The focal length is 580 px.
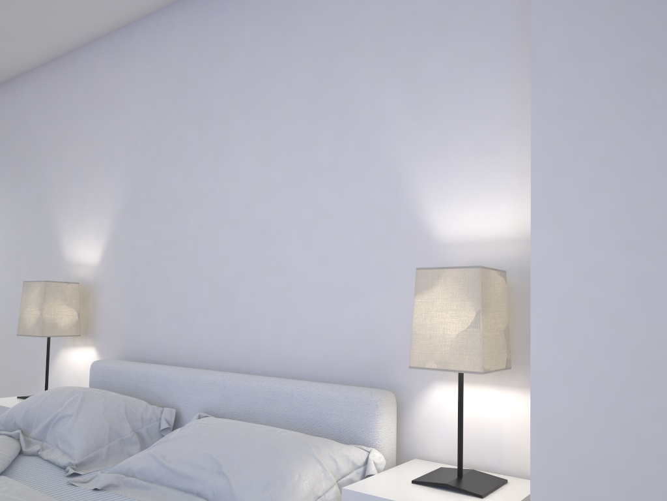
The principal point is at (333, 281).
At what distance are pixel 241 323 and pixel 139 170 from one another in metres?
1.03

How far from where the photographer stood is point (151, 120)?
2776 millimetres

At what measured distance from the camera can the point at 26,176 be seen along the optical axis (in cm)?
349

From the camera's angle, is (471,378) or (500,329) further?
(471,378)

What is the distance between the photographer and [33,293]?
9.29 ft

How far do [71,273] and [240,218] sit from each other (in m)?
1.29

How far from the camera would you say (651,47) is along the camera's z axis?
1.23 meters

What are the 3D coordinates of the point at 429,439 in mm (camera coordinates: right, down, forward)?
(303, 496, 1816)

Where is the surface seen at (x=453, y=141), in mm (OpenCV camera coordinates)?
(378, -444, 1826)

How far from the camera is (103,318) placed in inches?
115

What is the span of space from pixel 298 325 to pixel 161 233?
0.93 metres

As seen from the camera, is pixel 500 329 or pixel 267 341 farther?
pixel 267 341

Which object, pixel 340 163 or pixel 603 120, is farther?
pixel 340 163

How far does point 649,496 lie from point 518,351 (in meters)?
0.55

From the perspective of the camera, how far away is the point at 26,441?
7.31ft

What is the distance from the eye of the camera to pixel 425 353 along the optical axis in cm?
154

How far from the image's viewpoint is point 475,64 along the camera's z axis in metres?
1.79

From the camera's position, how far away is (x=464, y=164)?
1798 millimetres

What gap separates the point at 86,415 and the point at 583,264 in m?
1.78

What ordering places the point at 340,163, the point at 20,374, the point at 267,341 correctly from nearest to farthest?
the point at 340,163 → the point at 267,341 → the point at 20,374

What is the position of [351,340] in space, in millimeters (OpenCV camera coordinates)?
(63, 207, 2013)

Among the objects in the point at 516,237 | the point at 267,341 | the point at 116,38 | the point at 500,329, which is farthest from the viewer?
the point at 116,38

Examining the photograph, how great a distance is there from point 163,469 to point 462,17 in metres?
1.68
